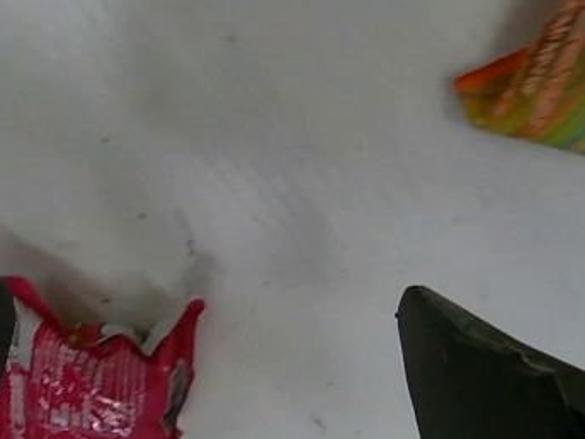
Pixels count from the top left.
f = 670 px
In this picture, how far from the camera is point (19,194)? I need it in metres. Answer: 0.181 m
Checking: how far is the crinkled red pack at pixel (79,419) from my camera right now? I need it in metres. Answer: 0.179 m
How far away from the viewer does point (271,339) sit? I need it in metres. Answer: 0.207 m
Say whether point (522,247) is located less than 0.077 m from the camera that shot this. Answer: nope
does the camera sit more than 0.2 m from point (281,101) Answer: nope
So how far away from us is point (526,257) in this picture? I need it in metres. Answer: 0.188 m
